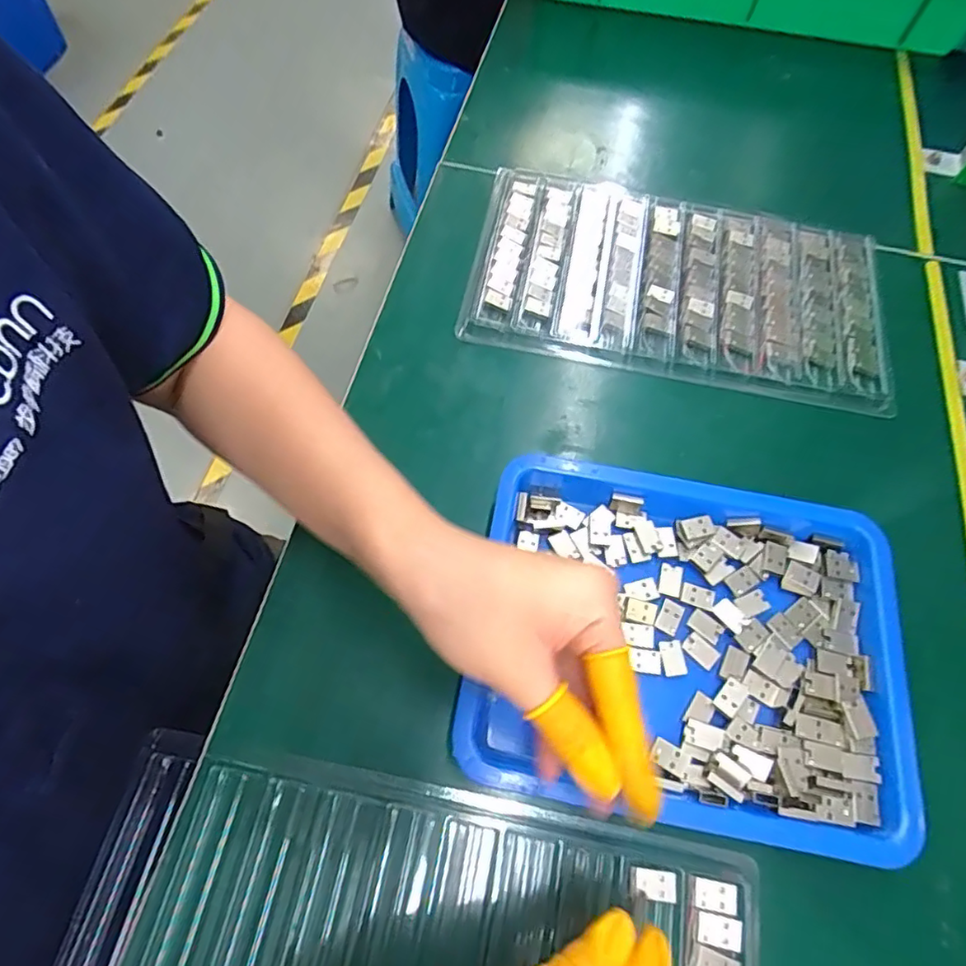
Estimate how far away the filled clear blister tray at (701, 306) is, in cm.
42.6
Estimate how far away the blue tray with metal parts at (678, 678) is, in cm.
31.0
